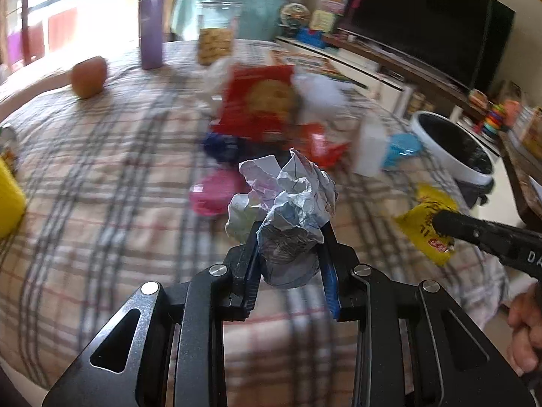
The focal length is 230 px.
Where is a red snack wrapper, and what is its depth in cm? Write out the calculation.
Location: (259, 99)
Endpoints: (249, 139), (265, 66)
Apparent size = √((265 − 249)² + (139 − 66)²) = 75 px
Real size ≈ 6.5 cm
Distance = focal length × real size / apparent size = 230 × 6.5 / 75 = 19.9 cm
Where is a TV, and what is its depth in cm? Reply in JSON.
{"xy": [409, 9], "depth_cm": 114.7}
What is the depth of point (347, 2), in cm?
139.7
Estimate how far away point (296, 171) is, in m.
0.10
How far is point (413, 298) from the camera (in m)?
0.06
